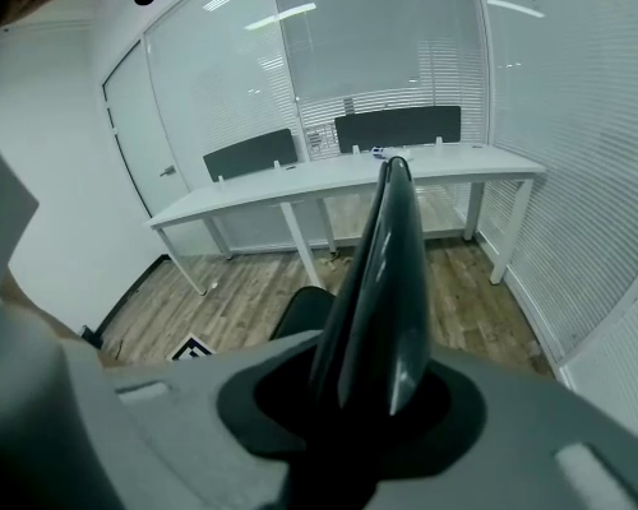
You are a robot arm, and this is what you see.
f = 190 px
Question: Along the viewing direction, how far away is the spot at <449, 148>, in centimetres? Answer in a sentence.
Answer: Along the camera's viewing axis, the spot at <449, 148> is 84.4 cm out.

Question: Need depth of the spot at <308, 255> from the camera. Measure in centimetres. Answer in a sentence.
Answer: The camera is separated from the spot at <308, 255> by 105.0 cm.

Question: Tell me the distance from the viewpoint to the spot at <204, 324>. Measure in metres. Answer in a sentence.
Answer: The z-distance from the camera to the spot at <204, 324> is 1.357 m.

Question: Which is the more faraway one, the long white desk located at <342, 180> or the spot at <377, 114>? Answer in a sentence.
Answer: Given the long white desk located at <342, 180> and the spot at <377, 114>, the farther one from the lens is the spot at <377, 114>.

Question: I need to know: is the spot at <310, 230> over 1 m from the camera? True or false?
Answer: true

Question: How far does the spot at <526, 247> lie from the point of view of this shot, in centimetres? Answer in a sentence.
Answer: The estimated depth of the spot at <526, 247> from the camera is 67.3 cm.

